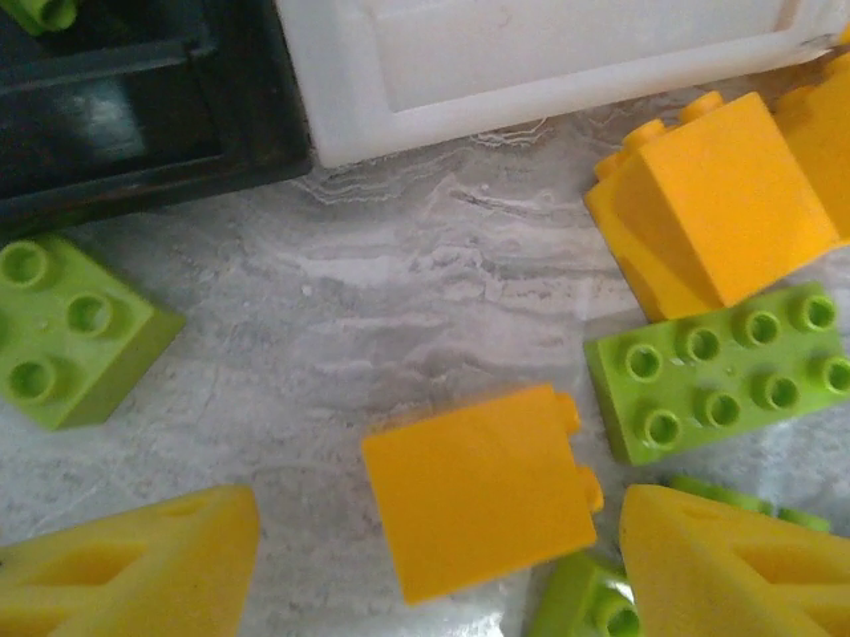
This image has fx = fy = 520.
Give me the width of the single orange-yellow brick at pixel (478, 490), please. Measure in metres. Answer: Just about 0.039 metres.
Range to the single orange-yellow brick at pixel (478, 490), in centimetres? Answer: Close to 9.8 centimetres.
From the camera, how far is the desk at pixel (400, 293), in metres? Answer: About 0.132 metres from the camera.
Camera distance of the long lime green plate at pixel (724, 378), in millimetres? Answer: Around 128 millimetres.
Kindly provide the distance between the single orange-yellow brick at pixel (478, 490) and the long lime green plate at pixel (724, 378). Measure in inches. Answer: Close to 2.9 inches.
